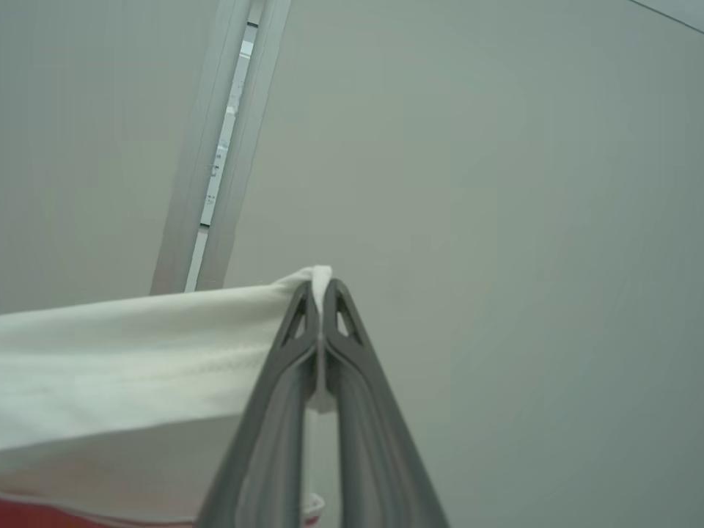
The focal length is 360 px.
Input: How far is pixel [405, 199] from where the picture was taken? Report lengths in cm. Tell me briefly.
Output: The distance from the camera to pixel [405, 199] is 49.7cm.
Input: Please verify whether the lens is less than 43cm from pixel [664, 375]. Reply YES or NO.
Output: NO
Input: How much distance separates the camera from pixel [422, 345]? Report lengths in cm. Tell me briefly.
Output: From where the picture was taken, pixel [422, 345] is about 50.5cm away.
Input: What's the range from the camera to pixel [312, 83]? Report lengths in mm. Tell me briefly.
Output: Pixel [312, 83] appears at a camera distance of 468mm.
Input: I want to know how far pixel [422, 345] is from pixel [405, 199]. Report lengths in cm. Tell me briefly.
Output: Measured point to point, pixel [422, 345] and pixel [405, 199] are 20.0cm apart.
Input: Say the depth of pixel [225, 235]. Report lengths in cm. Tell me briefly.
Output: From the lens, pixel [225, 235] is about 44.9cm away.
